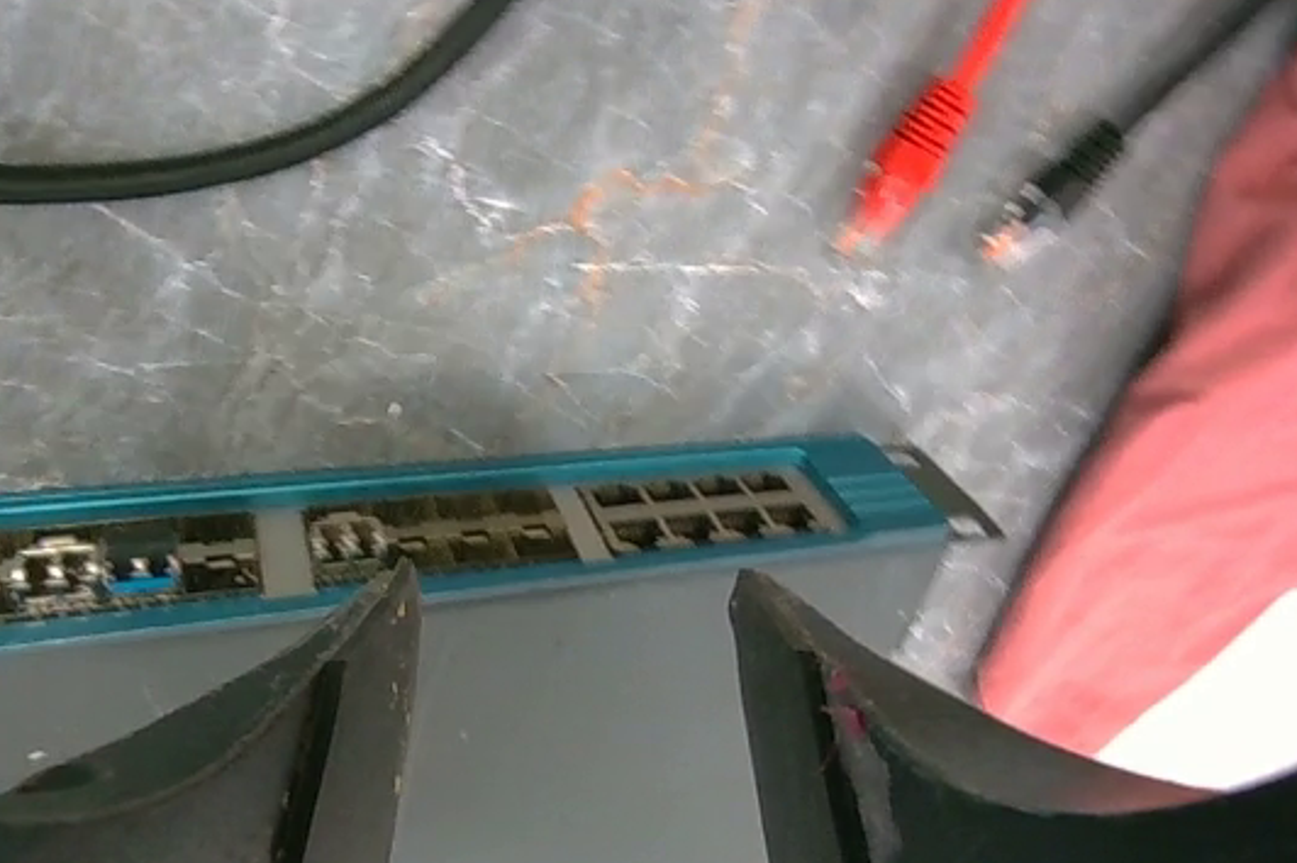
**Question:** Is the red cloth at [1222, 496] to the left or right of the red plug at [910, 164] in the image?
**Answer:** Right

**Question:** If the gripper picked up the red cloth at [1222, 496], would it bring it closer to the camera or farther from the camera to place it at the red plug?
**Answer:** Closer

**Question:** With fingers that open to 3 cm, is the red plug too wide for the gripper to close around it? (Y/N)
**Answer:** N

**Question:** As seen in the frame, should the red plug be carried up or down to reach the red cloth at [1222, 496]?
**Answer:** Down

